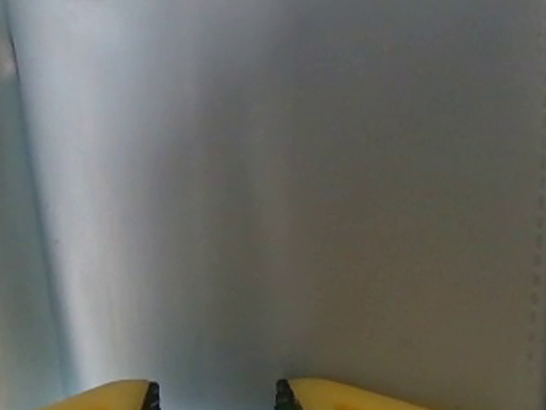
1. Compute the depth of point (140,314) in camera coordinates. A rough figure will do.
9 cm.
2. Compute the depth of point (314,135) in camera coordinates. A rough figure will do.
8 cm.
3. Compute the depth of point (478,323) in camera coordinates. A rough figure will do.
8 cm.
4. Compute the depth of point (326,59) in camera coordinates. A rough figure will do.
8 cm.
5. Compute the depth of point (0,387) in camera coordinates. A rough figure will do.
10 cm.
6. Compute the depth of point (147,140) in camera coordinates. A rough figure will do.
8 cm.
